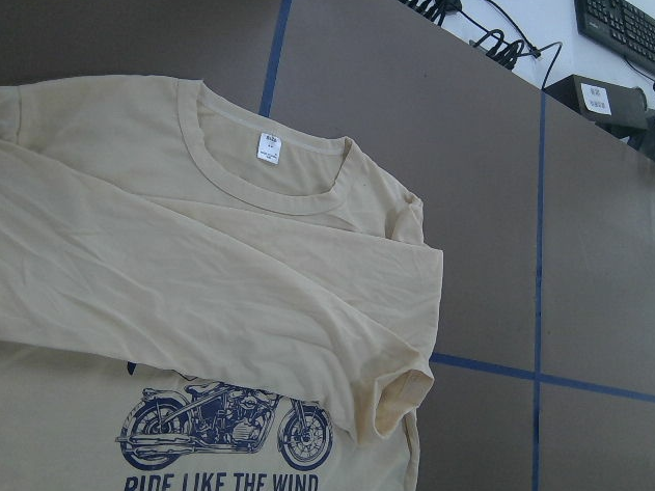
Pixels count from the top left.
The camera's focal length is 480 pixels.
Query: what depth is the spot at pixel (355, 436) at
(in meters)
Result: 0.43 meters
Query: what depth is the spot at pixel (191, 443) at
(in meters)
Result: 0.36 meters
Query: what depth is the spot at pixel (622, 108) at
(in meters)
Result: 0.90 meters
